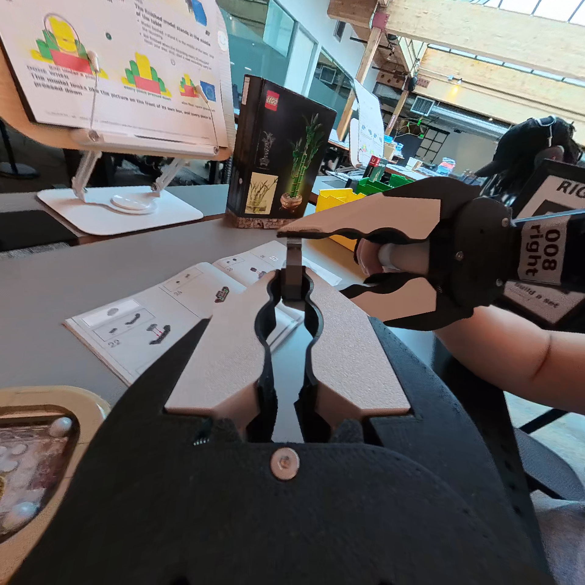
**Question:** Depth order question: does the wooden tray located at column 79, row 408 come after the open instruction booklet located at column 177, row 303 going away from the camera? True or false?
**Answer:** false

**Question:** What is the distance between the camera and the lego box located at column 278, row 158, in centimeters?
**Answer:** 49.6 cm

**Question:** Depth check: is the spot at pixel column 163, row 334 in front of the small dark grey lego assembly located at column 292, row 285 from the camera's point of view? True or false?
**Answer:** false

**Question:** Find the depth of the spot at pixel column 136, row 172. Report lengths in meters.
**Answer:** 2.375 m

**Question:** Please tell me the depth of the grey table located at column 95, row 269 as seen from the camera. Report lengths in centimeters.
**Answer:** 31.6 cm

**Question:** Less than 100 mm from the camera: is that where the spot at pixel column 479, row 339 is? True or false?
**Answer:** false

